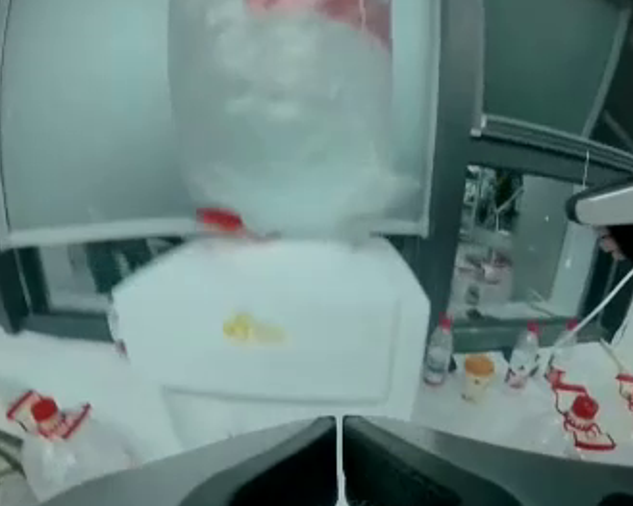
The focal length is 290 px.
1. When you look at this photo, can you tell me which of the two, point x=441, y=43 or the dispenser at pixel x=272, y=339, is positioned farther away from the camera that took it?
Between point x=441, y=43 and the dispenser at pixel x=272, y=339, the one lying at greater depth is point x=441, y=43.
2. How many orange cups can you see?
I can see one orange cup.
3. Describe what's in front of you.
A bulky white object with a yellow mark on its front stands ahead of me, with a large, blurry translucent container above it. Clear bottles with red caps and an orange cup are to the right, and a clear container with a red cap and red strips is at the lower left. Dark-framed windows with pale blinds are behind them, and my gripper shows at the bottom.
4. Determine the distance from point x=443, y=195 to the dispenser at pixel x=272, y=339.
Straight-line distance, point x=443, y=195 to the dispenser at pixel x=272, y=339: 68.2 cm.
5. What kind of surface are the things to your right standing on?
They are standing on a white surface in front of a window.
